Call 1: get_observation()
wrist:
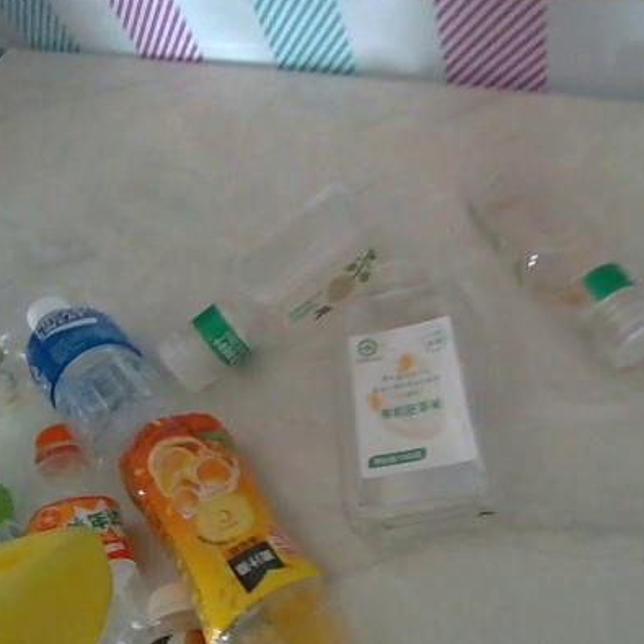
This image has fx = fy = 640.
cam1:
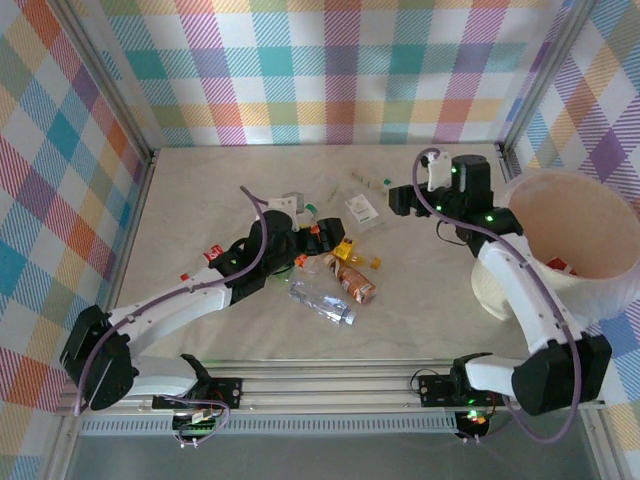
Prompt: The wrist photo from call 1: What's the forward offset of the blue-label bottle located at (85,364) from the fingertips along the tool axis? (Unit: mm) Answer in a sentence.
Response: The axial distance from the jaws to the blue-label bottle located at (85,364) is 274 mm.

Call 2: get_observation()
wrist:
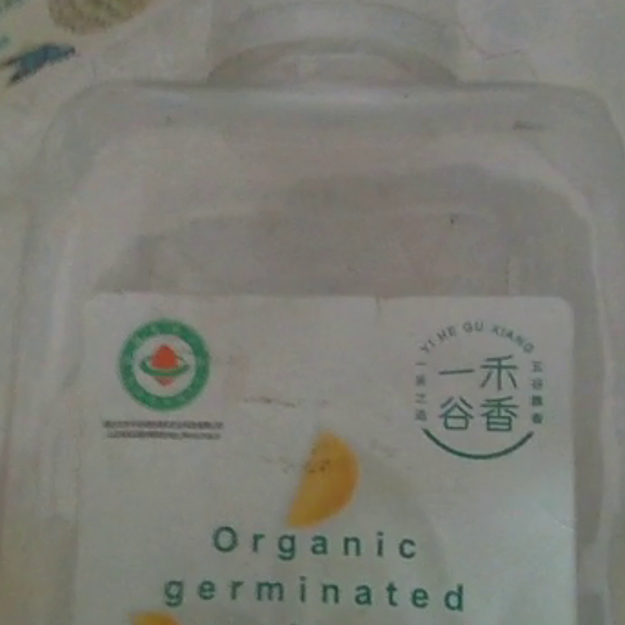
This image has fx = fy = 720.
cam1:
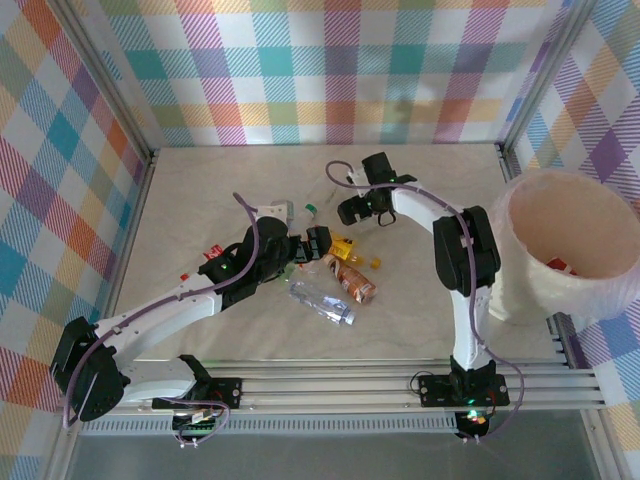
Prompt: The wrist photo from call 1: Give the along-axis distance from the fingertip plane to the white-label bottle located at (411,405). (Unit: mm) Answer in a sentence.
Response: The remaining forward travel before the fingers are even with the white-label bottle located at (411,405) is 219 mm.

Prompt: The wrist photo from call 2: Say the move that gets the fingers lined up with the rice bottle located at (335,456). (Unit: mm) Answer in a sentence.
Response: To line the gripper up with the rice bottle located at (335,456), it should move 3 mm right and 16 mm up.

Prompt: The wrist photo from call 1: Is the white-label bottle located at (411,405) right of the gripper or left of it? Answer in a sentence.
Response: In the photo, the white-label bottle located at (411,405) is found to the right of the gripper.

